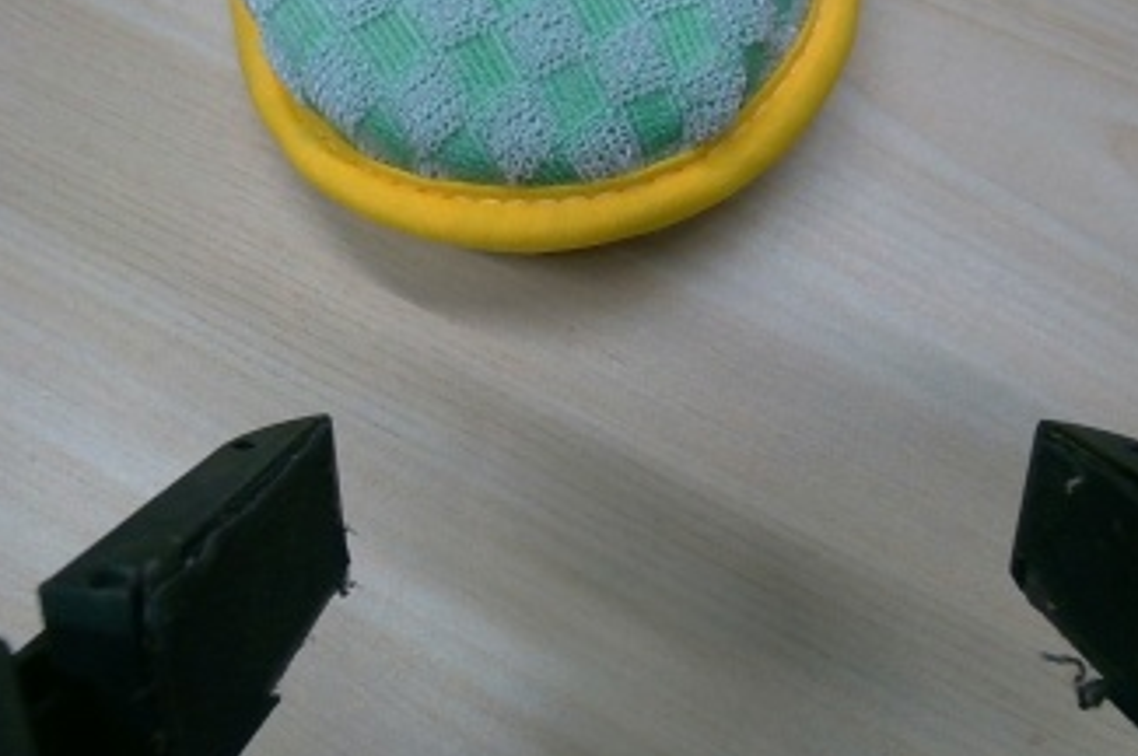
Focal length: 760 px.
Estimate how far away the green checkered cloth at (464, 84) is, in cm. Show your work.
Actual size ≈ 7.8 cm
Edges: (285, 84), (761, 84)
Size in the image = 761 − 285 = 476 px
Depth = focal length × actual size / size in the image = 760 × 7.8 / 476 = 12.5 cm
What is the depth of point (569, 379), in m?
0.142
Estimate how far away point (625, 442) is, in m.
0.139
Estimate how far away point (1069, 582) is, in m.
0.083
